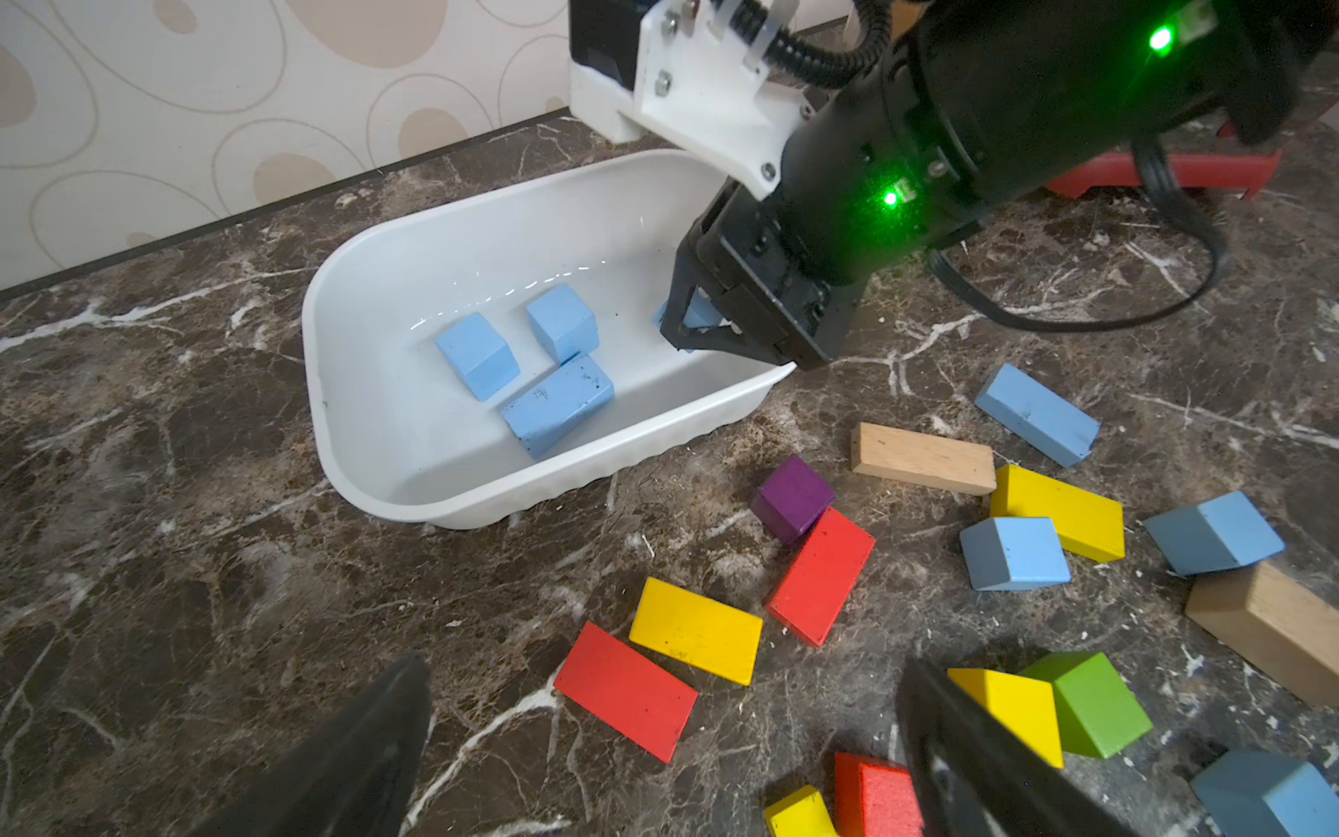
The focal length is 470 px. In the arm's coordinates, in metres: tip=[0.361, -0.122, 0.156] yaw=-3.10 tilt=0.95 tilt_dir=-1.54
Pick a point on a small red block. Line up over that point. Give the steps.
Small red block: pixel (630, 692)
Going straight down, the gripper lands at: (661, 681)
Gap right in the image ≈ -0.014 m
Gap up in the image ≈ -0.004 m
Image right, in the arm's axes = (cos(yaw), sin(yaw)) = (cos(-3.10), sin(-3.10)) = (-0.999, -0.042)
Image up, in the arm's axes = (-sin(yaw), cos(yaw)) = (0.042, -0.999)
Move = gap right * image right + gap up * image up = -0.014 * (-0.999, -0.042) + (-0.004) * (0.042, -0.999) = (0.014, 0.005) m
Target = tip + move = (0.361, -0.122) + (0.014, 0.005) = (0.375, -0.117) m
Length of the move = sqrt(0.014^2 + 0.005^2) = 0.015 m
Already lined up (within 0.02 m)? 0.015 < 0.02, so yes
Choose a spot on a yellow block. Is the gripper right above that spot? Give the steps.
Yellow block: pixel (685, 626)
Going straight down, the gripper lands at: (661, 681)
Gap right in the image ≈ 0.011 m
Gap up in the image ≈ 0.022 m
Image right, in the arm's axes = (cos(yaw), sin(yaw)) = (cos(-3.10), sin(-3.10)) = (-0.999, -0.042)
Image up, in the arm's axes = (-sin(yaw), cos(yaw)) = (0.042, -0.999)
Move = gap right * image right + gap up * image up = 0.011 * (-0.999, -0.042) + 0.022 * (0.042, -0.999) = (-0.010, -0.022) m
Target = tip + move = (0.361, -0.122) + (-0.010, -0.022) = (0.351, -0.144) m
Length of the move = sqrt((-0.010)^2 + (-0.022)^2) = 0.024 m
Lined up (within 0.02 m)? 0.024 >= 0.02, so no
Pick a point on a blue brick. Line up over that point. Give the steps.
Blue brick: pixel (1057, 428)
Going straight down, the gripper lands at: (661, 681)
Gap right in the image ≈ 0.232 m
Gap up in the image ≈ 0.120 m
Image right, in the arm's axes = (cos(yaw), sin(yaw)) = (cos(-3.10), sin(-3.10)) = (-0.999, -0.042)
Image up, in the arm's axes = (-sin(yaw), cos(yaw)) = (0.042, -0.999)
Move = gap right * image right + gap up * image up = 0.232 * (-0.999, -0.042) + 0.120 * (0.042, -0.999) = (-0.227, -0.130) m
Target = tip + move = (0.361, -0.122) + (-0.227, -0.130) = (0.134, -0.252) m
Length of the move = sqrt((-0.227)^2 + (-0.130)^2) = 0.262 m
Already lined up (within 0.02 m)? 0.262 >= 0.02, so no
